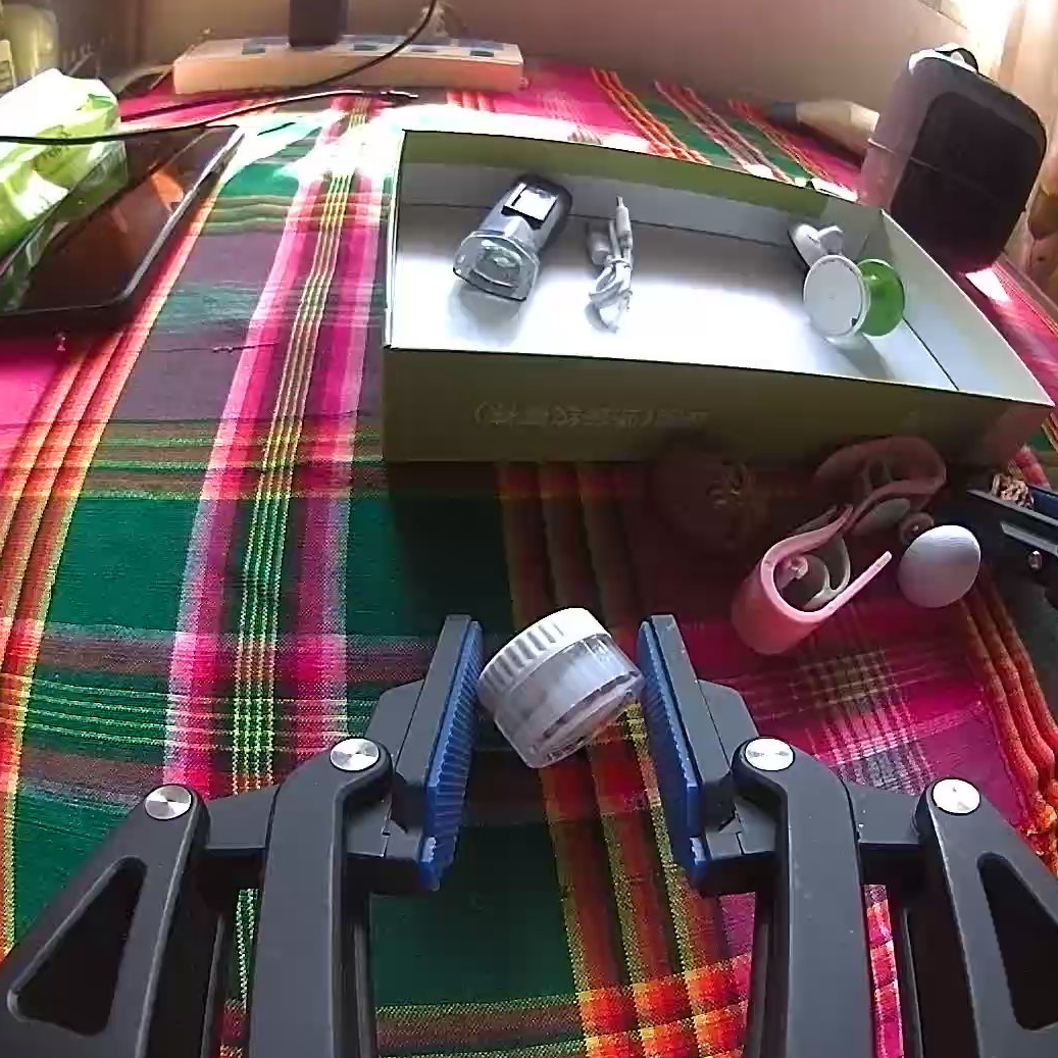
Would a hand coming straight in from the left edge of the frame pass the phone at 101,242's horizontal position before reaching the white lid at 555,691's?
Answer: Yes
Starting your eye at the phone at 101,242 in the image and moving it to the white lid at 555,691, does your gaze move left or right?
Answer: Right
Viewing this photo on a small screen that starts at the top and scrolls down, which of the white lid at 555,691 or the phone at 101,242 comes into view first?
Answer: The phone
